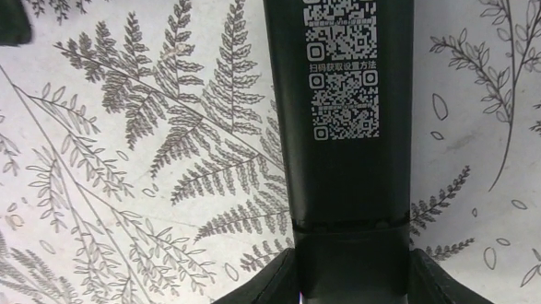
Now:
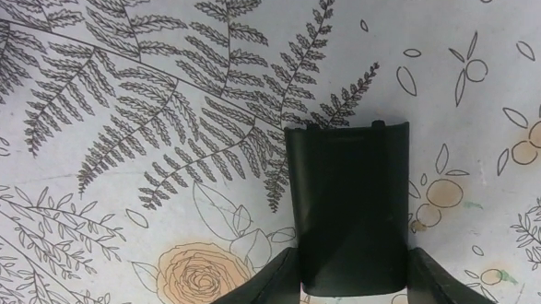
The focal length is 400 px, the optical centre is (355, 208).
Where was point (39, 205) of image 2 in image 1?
[158, 237]
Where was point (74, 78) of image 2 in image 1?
[232, 167]
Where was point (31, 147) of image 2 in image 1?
[174, 198]
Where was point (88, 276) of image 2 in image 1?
[170, 296]
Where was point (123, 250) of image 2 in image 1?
[208, 288]
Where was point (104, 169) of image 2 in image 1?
[223, 232]
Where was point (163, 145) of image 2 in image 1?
[278, 232]
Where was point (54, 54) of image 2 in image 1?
[225, 147]
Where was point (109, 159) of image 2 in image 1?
[230, 227]
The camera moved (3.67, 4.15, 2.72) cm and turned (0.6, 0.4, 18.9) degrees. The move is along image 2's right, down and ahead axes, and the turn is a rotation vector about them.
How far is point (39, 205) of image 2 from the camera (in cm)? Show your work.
In image 1: (158, 237)
Lens distortion: too large to triangulate
Depth by eye ≈ 14.1 cm
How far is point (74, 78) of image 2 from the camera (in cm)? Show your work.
In image 1: (232, 167)
Lens distortion: small
Without the rotation = (232, 167) rotated by (-0.6, -0.4, -18.9) degrees = (223, 214)
Disparity in x = 223 - 74 = 149 px
Pixels from centre = 223 - 355 = -132 px
Depth = (focal length * move right - pixels from centre * move ahead) / disparity = (400 * 3.67 - (-132) * 2.72) / 149 = (1468 - (-359.04)) / 149 = 1827.04 / 149 = 12.3 cm
